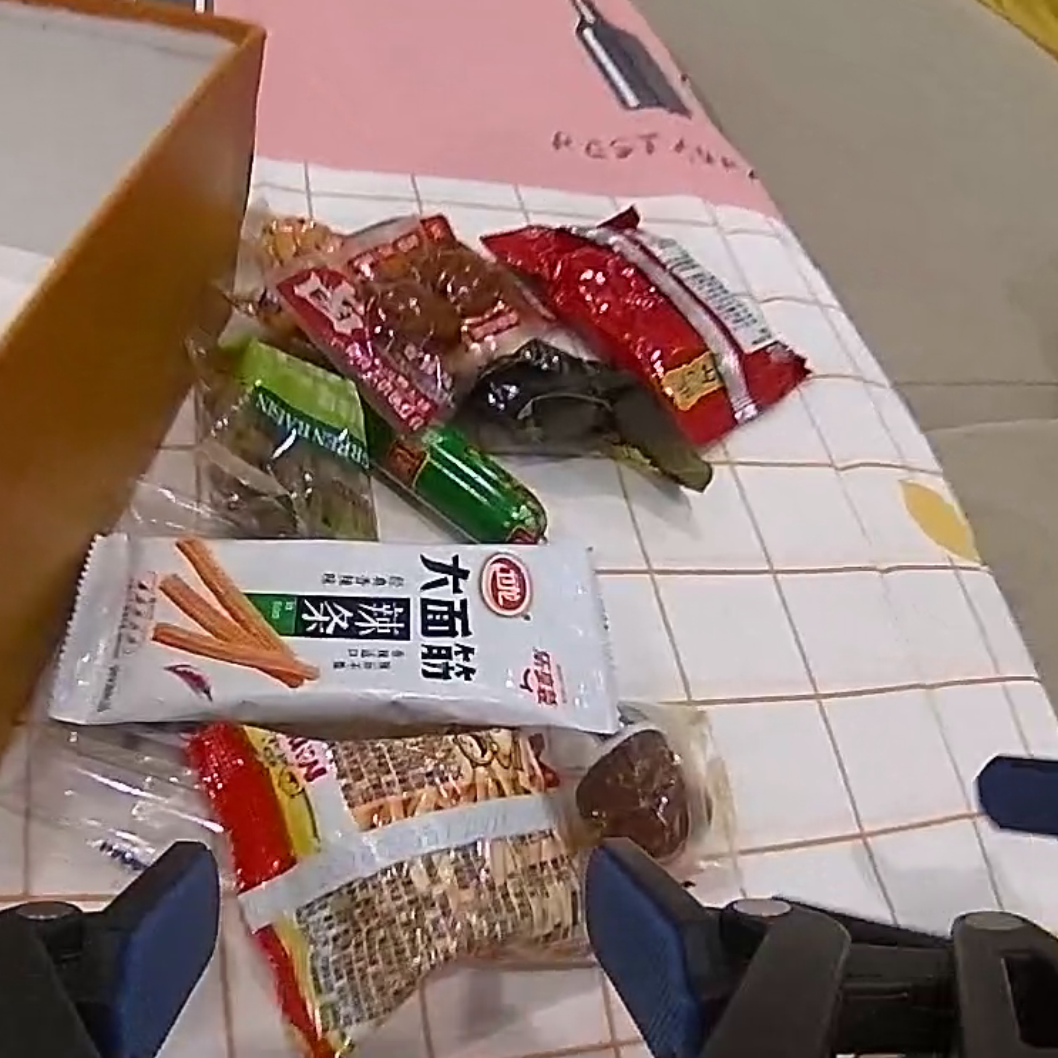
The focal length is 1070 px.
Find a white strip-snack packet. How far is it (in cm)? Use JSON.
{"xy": [341, 637], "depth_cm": 26.2}
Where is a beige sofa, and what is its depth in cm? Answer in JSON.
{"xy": [896, 131], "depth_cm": 60.1}
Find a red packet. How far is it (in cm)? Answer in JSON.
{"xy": [661, 323], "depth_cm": 38.1}
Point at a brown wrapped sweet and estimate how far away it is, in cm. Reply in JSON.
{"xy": [640, 800], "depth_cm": 25.7}
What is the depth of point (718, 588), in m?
0.342
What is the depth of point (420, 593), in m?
0.272
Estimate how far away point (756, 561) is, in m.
0.353
